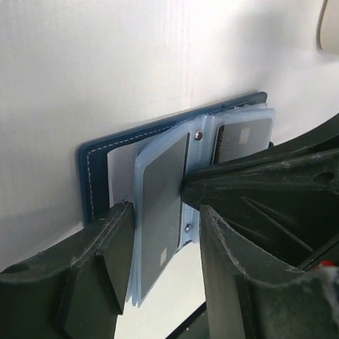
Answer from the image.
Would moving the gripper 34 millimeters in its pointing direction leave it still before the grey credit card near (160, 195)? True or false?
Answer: false
